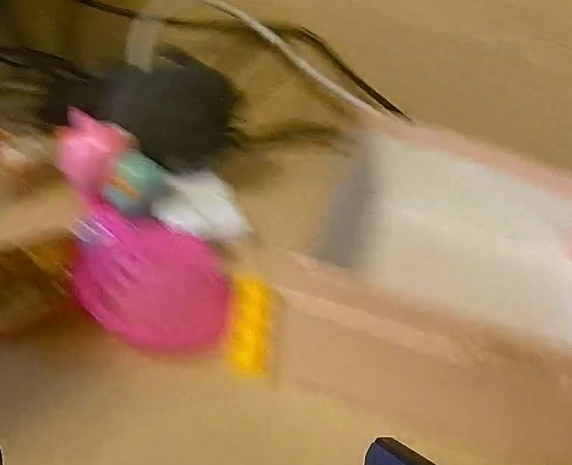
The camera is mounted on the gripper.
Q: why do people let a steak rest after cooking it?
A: resting helps the meat hold on to its juices when you cut it.
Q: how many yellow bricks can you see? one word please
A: one
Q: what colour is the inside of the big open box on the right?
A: white or pale grey
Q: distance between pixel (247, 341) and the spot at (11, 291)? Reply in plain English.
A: The distance is about 12.3 cm.
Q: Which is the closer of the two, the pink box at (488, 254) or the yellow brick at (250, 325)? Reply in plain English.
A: That would be the yellow brick.
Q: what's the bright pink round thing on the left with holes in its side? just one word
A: basket
